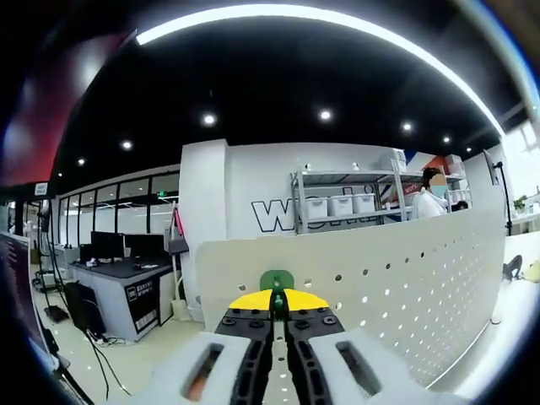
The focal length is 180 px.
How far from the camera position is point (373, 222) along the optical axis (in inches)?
102.29

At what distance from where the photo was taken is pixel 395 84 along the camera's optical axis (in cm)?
170.4

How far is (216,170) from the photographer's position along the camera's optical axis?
2.379m

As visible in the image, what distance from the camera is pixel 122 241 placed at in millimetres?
1863

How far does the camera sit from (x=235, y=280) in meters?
0.127

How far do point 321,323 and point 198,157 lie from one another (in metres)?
2.719

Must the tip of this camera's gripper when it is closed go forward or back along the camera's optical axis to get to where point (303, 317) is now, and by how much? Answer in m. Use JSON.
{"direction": "back", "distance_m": 0.053}

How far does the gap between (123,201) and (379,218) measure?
5.159m

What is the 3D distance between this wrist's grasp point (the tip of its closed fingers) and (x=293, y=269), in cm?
1.8

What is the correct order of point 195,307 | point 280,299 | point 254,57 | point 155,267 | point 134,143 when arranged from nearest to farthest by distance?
1. point 280,299
2. point 254,57
3. point 155,267
4. point 195,307
5. point 134,143

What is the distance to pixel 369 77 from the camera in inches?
66.76

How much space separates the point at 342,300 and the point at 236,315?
0.094 m

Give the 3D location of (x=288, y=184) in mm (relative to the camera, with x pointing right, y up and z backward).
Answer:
(218, 336, -2674)

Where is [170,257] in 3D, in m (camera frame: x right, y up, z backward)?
(-1.629, -0.797, -2.359)

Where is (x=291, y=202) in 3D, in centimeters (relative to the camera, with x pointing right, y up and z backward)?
(25.1, 6.7, -262.5)

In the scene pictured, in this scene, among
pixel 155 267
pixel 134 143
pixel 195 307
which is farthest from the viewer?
pixel 134 143

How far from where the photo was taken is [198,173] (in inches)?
92.96

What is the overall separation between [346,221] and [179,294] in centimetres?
270.8

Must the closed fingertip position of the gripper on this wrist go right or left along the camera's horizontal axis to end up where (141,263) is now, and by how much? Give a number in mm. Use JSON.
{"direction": "left", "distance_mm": 1549}

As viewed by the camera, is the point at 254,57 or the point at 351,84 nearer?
the point at 254,57

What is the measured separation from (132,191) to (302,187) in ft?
11.694

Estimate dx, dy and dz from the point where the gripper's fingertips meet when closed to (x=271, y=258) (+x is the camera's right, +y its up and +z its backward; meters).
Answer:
(0.000, 0.011, -0.006)

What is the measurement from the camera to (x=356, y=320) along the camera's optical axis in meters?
0.124

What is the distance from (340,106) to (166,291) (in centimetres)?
362.2

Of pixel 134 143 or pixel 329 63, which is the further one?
pixel 134 143

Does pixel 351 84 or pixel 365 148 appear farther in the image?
pixel 365 148

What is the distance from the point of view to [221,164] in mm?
2399
